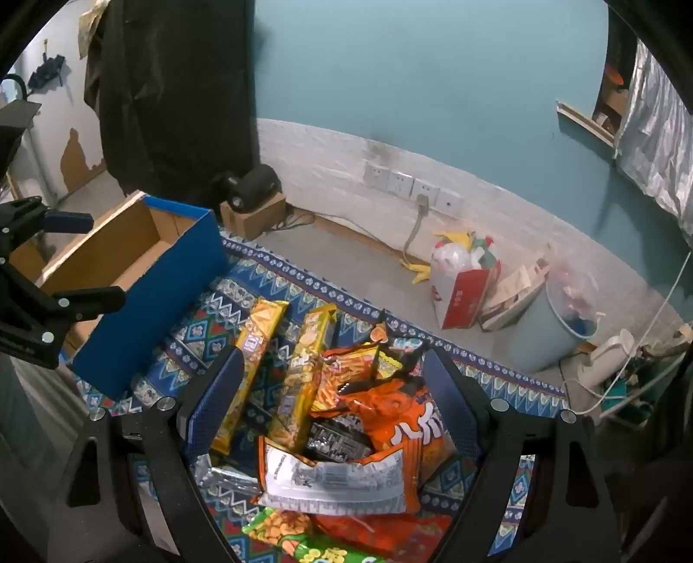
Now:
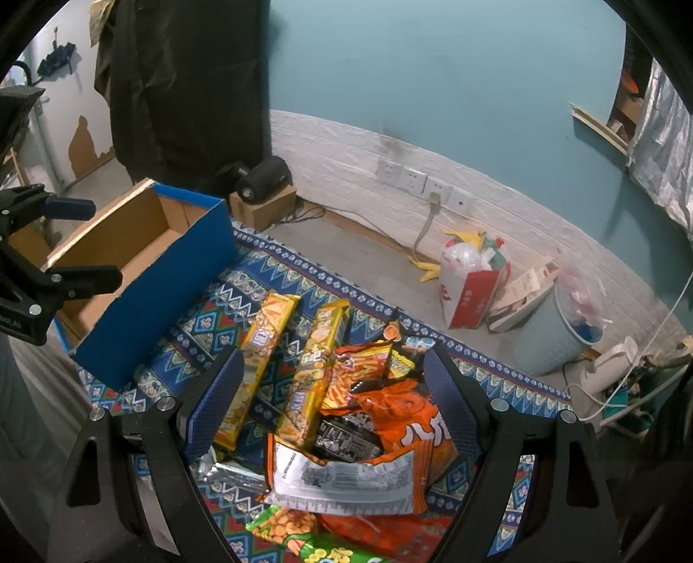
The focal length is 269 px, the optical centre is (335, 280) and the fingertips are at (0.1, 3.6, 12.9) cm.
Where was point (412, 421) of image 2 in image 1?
[400, 421]
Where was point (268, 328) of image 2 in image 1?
[258, 334]
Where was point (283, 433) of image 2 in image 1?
[275, 436]
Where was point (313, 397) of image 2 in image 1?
[302, 400]
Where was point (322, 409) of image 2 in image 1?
[311, 411]
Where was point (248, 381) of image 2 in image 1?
[241, 386]
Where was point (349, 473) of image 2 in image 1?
[338, 473]
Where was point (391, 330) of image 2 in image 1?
[378, 332]
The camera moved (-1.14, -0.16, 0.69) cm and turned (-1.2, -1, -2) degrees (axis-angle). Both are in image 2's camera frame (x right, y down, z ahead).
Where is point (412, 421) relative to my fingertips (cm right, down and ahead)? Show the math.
In image 1: (400, 421)
Lens distortion: too large to triangulate
Depth ≈ 22.4 cm
Right of the camera ≈ 7.4 cm
Down from the camera ≈ 13.5 cm
From the fingertips = (right, down, depth) - fingertips = (7.4, 13.5, 22.4) - (0.1, 3.6, 12.9) = (7.3, 9.9, 9.5) cm
Between the fingers? no
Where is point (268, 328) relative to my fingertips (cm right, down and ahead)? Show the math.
In image 1: (258, 334)
Lens distortion: small
Without the rotation = (258, 334) rotated by (1.2, 1, 2) degrees = (262, 325)
Disparity in x = 262 - 268 = -6 px, too small to triangulate
Depth ≈ 32.9 cm
Right of the camera ≈ -8.5 cm
Down from the camera ≈ 6.1 cm
From the fingertips = (right, down, depth) - fingertips = (-8.5, 6.1, 32.9) - (0.1, 3.6, 12.9) = (-8.6, 2.5, 20.0) cm
Between the fingers? no
